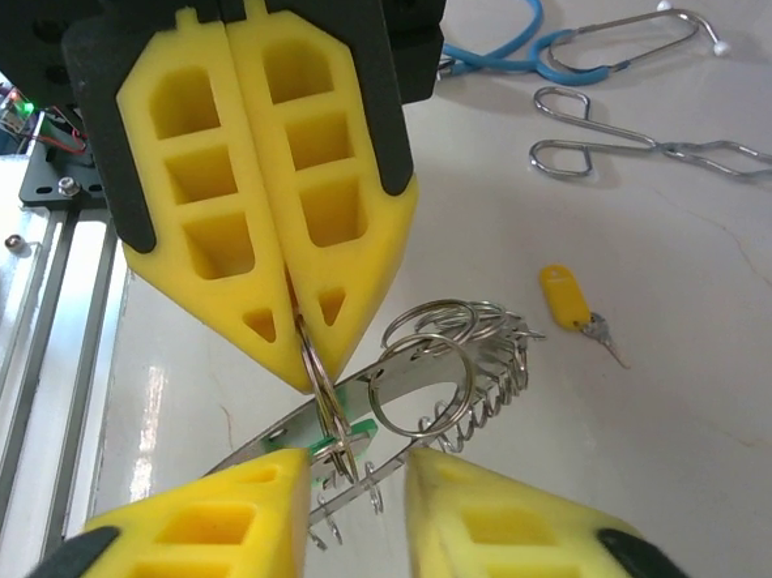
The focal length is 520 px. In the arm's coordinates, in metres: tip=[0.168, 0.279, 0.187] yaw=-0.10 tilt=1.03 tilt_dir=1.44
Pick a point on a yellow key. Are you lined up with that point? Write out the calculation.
Yellow key: pixel (567, 295)
Going straight down, the gripper lands at: (337, 558)
Gap right in the picture ~ 0.139 m
Gap up in the picture ~ 0.146 m
Picture right, in the arm's axes = (cos(yaw), sin(yaw)) = (cos(-0.10), sin(-0.10)) = (0.995, -0.100)
Picture up, in the arm's axes = (-sin(yaw), cos(yaw)) = (0.100, 0.995)
Move = gap right * picture right + gap up * picture up = 0.139 * (0.995, -0.100) + 0.146 * (0.100, 0.995) = (0.153, 0.131) m
Goal = tip + move = (0.168, 0.279) + (0.153, 0.131) = (0.321, 0.410) m
Length of the move = sqrt(0.153**2 + 0.131**2) = 0.201 m
Lined up (within 0.02 m)? 0.201 >= 0.02, so no
